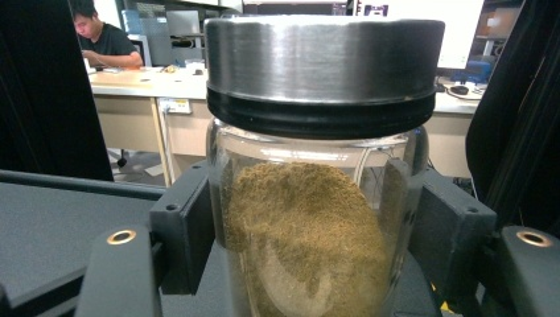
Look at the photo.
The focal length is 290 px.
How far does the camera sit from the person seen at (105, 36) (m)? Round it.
2.1m
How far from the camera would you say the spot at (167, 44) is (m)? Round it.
4.0m
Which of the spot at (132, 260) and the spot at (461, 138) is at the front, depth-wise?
the spot at (132, 260)
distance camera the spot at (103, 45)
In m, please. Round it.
2.1m
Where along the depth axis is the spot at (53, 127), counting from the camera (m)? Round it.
1.2m
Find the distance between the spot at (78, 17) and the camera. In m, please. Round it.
2.0m
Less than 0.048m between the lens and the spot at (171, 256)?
no
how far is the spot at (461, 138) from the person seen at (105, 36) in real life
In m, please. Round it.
2.4m
